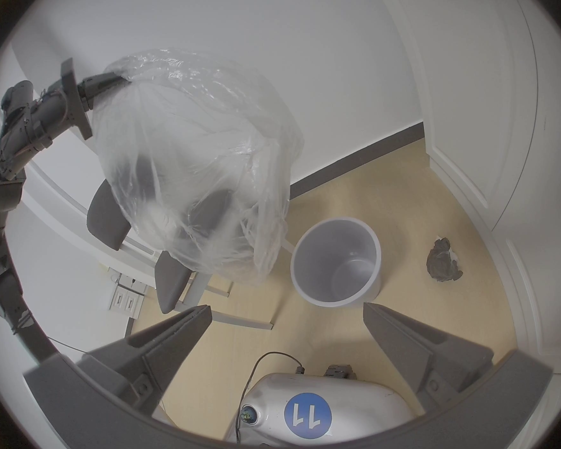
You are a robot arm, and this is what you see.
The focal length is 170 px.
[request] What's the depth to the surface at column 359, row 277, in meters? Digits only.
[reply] 0.520
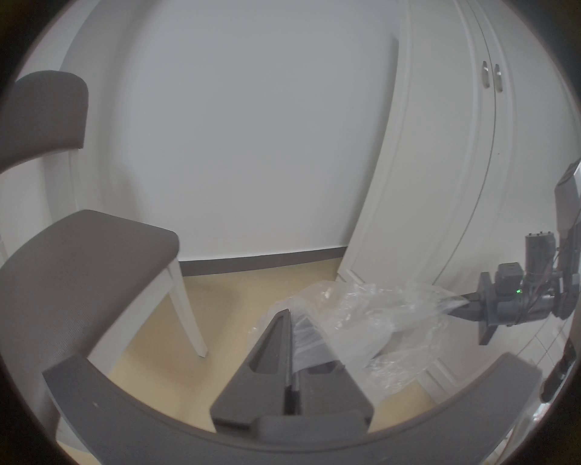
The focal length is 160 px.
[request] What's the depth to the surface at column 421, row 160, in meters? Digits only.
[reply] 0.398
